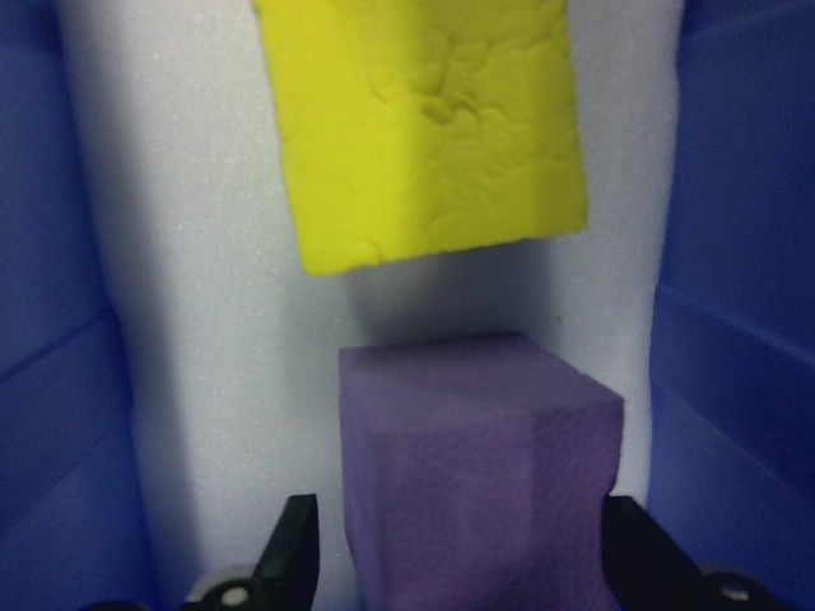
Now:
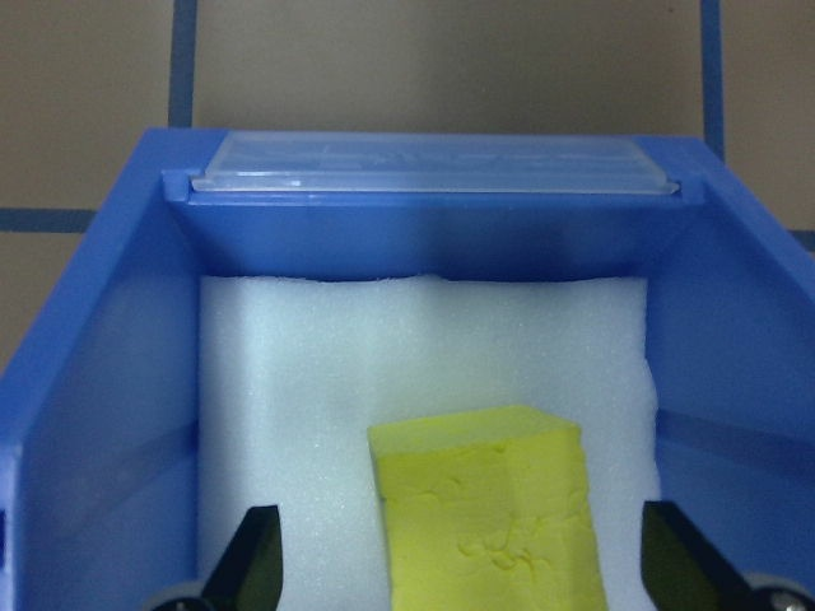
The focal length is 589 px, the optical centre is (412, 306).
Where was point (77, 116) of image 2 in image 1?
out of view
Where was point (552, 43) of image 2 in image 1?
out of view
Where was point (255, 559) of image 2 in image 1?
on the gripper
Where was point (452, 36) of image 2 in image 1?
out of view
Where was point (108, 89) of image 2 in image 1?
out of view
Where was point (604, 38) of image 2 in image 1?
out of view
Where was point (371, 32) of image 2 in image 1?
out of view
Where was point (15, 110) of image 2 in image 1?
out of view
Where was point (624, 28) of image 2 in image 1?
out of view
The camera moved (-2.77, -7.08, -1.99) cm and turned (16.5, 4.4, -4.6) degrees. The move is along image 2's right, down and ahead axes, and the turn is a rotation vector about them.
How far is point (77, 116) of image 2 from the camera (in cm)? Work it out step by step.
In image 1: out of view, so can't triangulate
Depth by eye ≈ 23.0 cm
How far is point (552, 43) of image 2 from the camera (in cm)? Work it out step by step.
In image 1: out of view, so can't triangulate
Depth by eye ≈ 24.6 cm
